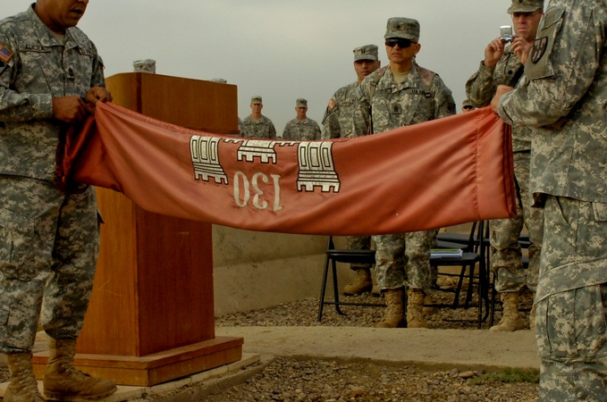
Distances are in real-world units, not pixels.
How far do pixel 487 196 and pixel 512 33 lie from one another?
1858 millimetres

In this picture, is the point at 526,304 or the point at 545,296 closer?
the point at 545,296

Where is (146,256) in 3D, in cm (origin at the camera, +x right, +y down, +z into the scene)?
(-85, 30, 469)

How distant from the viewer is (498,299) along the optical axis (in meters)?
8.54

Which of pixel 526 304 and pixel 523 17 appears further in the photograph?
pixel 526 304

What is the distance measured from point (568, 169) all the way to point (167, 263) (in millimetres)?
2578

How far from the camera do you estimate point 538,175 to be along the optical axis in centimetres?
299

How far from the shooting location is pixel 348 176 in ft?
13.3

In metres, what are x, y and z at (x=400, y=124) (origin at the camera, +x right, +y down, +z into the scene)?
(0.76, -0.60, 6.81)

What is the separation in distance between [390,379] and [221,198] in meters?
1.62

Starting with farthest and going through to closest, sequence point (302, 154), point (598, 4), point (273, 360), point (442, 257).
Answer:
point (442, 257), point (273, 360), point (302, 154), point (598, 4)

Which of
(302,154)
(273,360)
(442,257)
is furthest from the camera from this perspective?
(442,257)

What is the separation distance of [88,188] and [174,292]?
864 mm

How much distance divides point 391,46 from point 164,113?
258 centimetres

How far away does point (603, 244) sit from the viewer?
2.83 m

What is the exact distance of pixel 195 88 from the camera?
498 centimetres

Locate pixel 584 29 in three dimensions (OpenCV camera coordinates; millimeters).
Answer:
(908, -557, 2809)

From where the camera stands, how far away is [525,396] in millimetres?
4658

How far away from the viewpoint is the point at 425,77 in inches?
272

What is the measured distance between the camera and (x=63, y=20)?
4.10 meters

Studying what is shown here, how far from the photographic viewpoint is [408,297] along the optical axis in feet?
22.2

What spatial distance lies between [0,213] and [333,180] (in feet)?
5.04
